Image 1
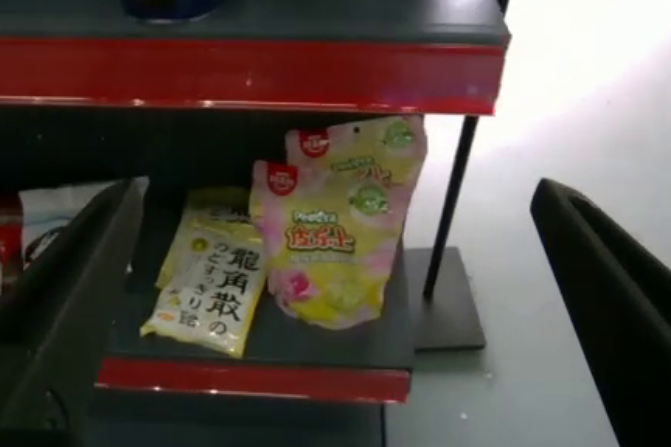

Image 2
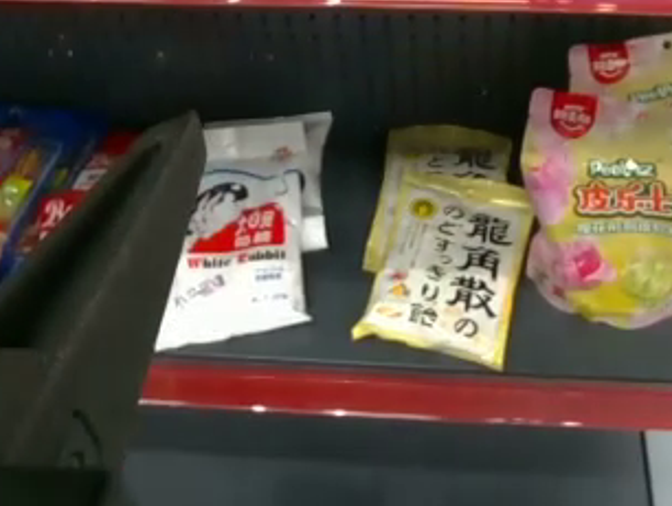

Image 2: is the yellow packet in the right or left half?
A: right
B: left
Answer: A: right
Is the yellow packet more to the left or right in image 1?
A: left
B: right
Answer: A: left
